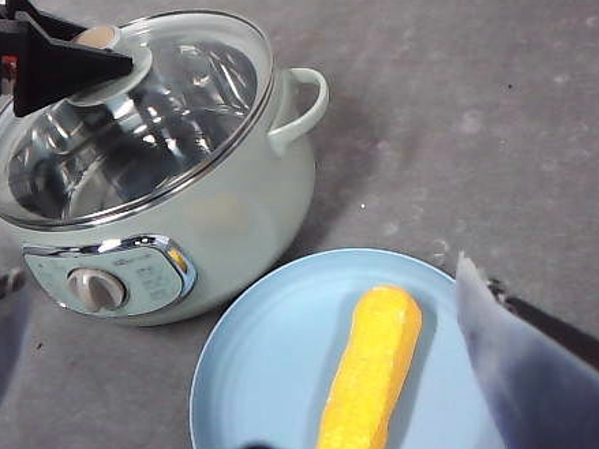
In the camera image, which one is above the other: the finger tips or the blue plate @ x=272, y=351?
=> the finger tips
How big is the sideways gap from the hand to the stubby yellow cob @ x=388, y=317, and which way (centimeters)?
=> 8.7 cm right
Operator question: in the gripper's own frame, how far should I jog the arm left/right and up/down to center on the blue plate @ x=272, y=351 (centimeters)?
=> 1.7 cm right / 20.2 cm down
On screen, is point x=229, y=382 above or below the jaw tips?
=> below
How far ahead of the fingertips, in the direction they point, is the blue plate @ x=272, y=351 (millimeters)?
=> 239 mm
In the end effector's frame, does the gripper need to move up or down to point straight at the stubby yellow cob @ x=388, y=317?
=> down
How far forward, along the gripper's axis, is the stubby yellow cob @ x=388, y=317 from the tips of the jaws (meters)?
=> 0.205 m
